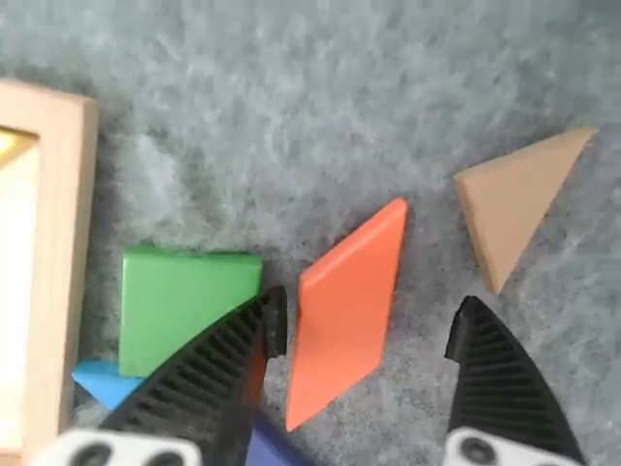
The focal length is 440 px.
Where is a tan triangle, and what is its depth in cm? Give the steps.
Pixel: (514, 200)
Endpoints: (471, 167), (546, 212)
Apparent size = sqrt((546 - 471)**2 + (212 - 167)**2) = 87 px
Physical size ~ 2.2 cm
Distance = focal length * physical size / apparent size = 440 * 2.2 / 87 = 11.1 cm
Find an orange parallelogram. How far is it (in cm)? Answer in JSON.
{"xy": [344, 315], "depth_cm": 11.4}
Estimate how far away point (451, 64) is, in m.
0.109
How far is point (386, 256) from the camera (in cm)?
11.0
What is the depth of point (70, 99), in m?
0.099
